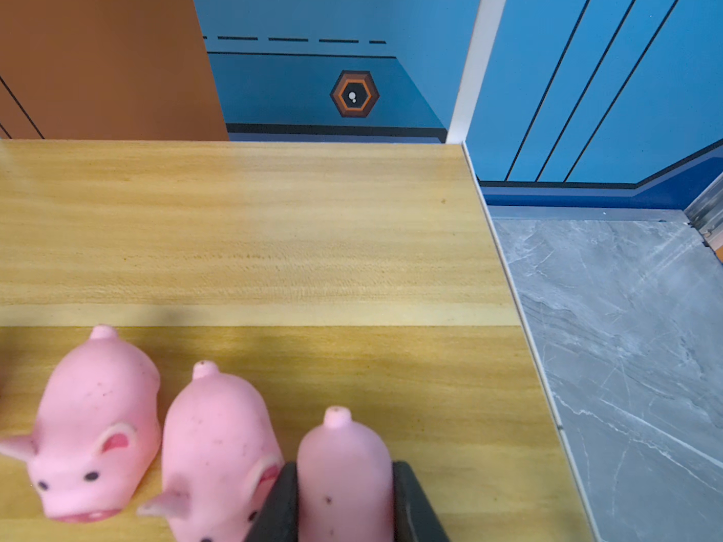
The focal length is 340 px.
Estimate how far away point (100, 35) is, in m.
0.30
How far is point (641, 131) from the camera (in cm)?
37.1
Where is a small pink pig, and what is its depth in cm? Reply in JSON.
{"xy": [89, 449], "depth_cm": 8.9}
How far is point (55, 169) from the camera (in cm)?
18.7
